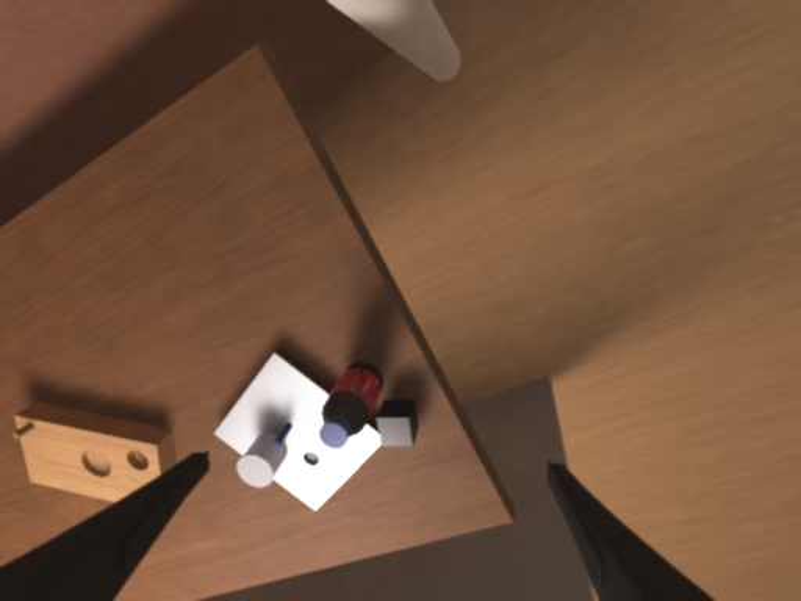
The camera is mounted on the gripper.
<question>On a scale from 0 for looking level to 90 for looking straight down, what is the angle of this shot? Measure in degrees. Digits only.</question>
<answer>67</answer>
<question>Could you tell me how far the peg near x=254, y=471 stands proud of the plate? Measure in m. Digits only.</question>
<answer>0.04</answer>
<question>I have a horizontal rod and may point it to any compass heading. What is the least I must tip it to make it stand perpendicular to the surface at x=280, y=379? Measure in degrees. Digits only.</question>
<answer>90</answer>
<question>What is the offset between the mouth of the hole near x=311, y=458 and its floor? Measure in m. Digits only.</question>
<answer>0.01</answer>
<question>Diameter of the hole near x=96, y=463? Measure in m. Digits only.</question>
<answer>0.05</answer>
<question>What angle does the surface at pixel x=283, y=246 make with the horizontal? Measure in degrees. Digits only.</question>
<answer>0</answer>
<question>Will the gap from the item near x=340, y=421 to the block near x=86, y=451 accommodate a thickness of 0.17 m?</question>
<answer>Yep</answer>
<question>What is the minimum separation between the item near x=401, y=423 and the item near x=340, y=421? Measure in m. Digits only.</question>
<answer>0.01</answer>
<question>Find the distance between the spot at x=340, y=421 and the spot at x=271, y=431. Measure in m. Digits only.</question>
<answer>0.17</answer>
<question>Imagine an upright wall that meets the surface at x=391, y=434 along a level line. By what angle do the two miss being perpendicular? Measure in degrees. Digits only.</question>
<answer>0</answer>
